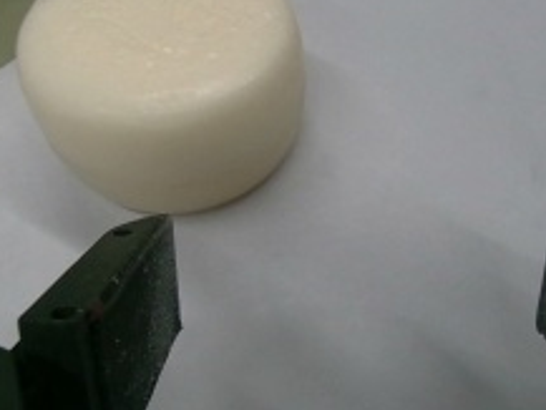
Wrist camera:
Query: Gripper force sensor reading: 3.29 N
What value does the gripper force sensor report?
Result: 3.29 N
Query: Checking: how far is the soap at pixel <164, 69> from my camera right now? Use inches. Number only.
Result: 4.6
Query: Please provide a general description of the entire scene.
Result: A smooth, cream-coloured, rounded object with a flattened top rests on a plain, pale surface towards the upper left of the view. Dark gripper fingers are visible at the lower left and at the right edge. A small greenish area appears in the upper left corner.
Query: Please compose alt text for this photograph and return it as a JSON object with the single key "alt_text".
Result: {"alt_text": "A smooth, cream-coloured, rounded object on a pale surface, with dark gripper fingers at the edges of the view."}
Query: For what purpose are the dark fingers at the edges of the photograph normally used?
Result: They are normally used to grasp and hold objects.
